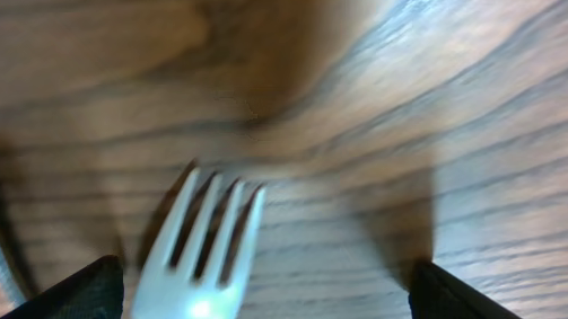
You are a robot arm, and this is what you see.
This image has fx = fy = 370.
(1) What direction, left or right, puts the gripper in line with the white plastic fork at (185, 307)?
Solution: left
